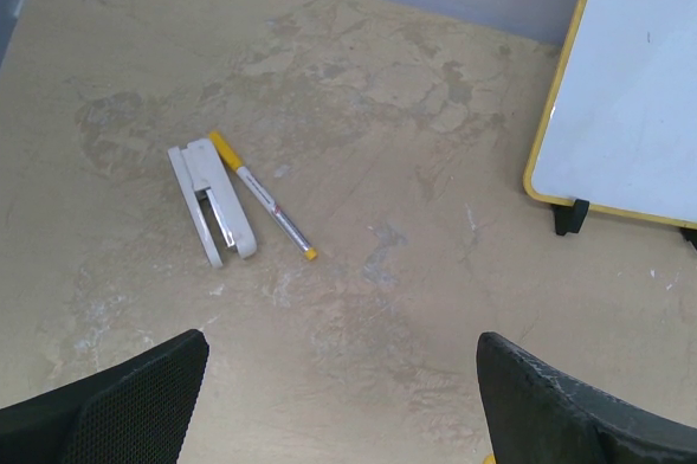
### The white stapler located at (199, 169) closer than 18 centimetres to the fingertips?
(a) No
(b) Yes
a

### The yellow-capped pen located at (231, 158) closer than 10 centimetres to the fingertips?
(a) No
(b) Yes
a

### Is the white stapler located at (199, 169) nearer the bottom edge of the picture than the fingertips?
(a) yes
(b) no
b

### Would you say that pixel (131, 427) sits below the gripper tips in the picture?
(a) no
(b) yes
b

